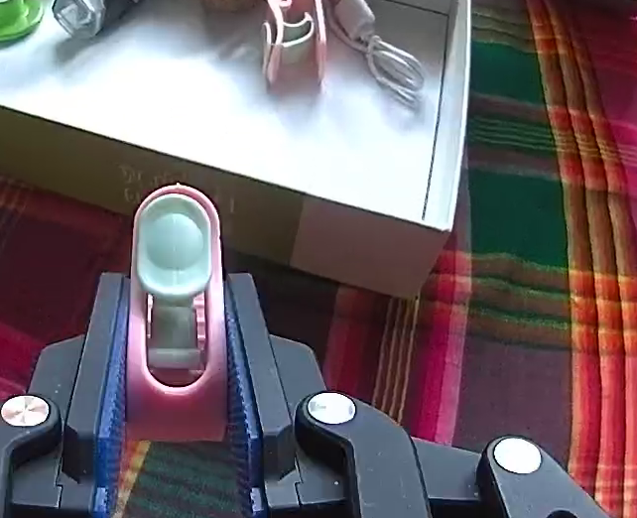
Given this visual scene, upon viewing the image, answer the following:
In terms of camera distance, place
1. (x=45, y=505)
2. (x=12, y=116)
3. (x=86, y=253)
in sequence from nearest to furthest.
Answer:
(x=45, y=505), (x=12, y=116), (x=86, y=253)

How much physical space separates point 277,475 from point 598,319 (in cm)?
14.2

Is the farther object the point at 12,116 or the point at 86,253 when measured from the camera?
the point at 86,253

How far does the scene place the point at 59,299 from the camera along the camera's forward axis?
16.3cm

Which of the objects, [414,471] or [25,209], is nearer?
[414,471]

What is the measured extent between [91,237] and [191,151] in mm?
45

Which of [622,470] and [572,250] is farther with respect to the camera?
[572,250]

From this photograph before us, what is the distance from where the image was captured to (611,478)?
0.513ft

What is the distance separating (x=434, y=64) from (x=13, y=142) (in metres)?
0.161

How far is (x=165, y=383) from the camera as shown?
10.5cm

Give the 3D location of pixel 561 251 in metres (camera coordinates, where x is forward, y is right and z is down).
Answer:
(0.196, 0.083, 0.001)

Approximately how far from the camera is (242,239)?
0.171 m

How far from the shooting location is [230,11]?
0.237 metres

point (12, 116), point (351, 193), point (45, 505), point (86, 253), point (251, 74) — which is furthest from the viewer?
point (251, 74)

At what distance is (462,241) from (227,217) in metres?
0.077

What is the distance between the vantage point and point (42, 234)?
0.173 meters

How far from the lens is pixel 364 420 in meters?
0.087

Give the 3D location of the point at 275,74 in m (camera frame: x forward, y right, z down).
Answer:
(0.212, -0.015, -0.066)

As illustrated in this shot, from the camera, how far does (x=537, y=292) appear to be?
187mm

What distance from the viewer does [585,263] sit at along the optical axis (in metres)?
0.195

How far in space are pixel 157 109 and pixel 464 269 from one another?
0.388ft

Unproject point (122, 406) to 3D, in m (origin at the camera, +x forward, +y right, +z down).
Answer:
(0.093, -0.030, 0.025)
